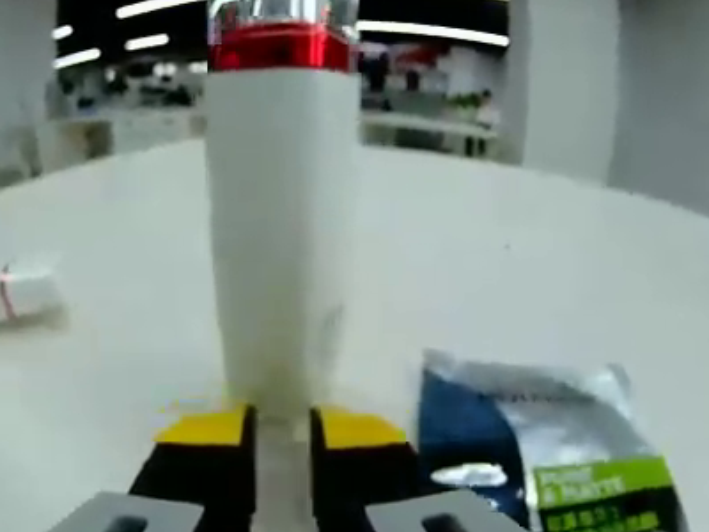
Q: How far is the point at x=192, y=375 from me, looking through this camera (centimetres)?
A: About 14.8 cm from the camera.
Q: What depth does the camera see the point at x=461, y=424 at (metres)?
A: 0.135 m, roughly.
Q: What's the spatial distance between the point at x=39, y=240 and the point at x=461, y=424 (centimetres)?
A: I get 35.0 cm.
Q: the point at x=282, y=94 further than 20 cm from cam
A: No
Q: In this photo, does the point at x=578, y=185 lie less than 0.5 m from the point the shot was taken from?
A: No
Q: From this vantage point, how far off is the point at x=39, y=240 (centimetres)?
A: It's about 24.9 cm away.
